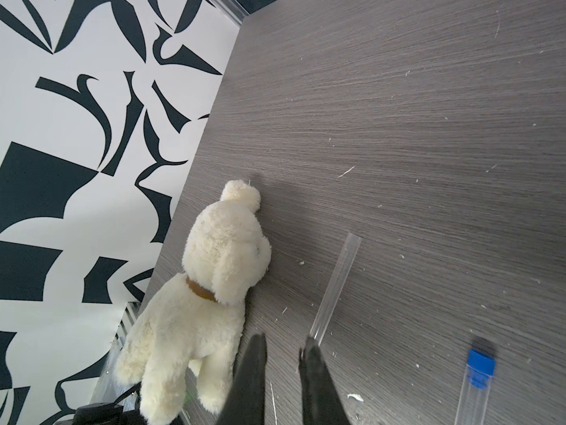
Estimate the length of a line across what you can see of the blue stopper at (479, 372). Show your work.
Real size ~ 2.5 cm
Opposite edges: (476, 387), (483, 354)
Size in the image = sqrt((483 - 476)**2 + (387 - 354)**2) = 34 px
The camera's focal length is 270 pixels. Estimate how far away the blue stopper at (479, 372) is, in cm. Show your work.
Distance from the camera = focal length * real size / size in the image = 270 * 2.5 / 34 = 19.9 cm
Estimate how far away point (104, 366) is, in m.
0.62
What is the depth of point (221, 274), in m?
0.28
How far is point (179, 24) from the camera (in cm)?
61.6
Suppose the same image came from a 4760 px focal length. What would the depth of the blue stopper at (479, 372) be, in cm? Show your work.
Distance from the camera = focal length * real size / size in the image = 4760 * 2.5 / 34 = 350.0 cm
